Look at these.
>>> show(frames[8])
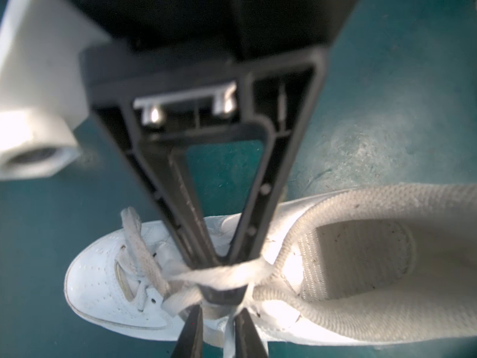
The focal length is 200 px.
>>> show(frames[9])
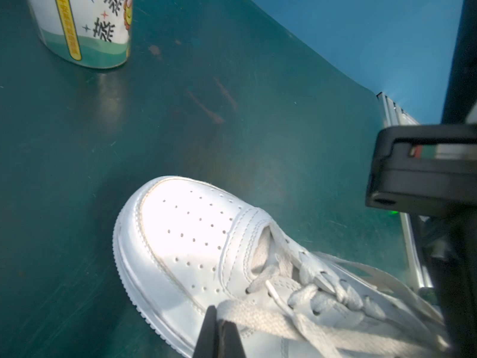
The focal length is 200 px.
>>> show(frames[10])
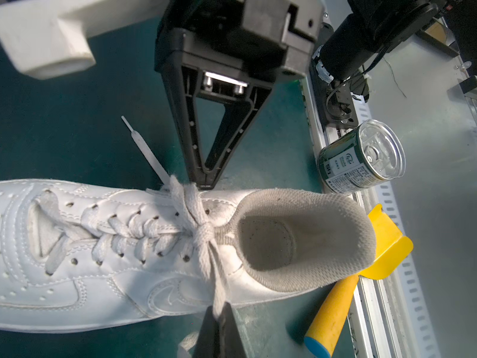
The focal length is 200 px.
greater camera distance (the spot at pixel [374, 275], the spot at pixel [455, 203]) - the spot at pixel [455, 203]
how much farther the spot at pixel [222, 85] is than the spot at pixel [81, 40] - 37 millimetres
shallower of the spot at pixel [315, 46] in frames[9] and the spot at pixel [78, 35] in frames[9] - the spot at pixel [78, 35] in frames[9]
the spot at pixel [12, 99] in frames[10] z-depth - 164 millimetres
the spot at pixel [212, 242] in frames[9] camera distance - 124 millimetres
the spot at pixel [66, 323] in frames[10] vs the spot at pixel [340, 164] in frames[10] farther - the spot at pixel [340, 164] in frames[10]
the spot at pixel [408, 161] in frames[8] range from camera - 191 millimetres
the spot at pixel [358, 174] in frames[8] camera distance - 192 millimetres
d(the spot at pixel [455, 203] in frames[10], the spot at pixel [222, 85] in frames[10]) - 513 millimetres
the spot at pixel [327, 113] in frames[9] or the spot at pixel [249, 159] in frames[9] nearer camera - the spot at pixel [249, 159] in frames[9]
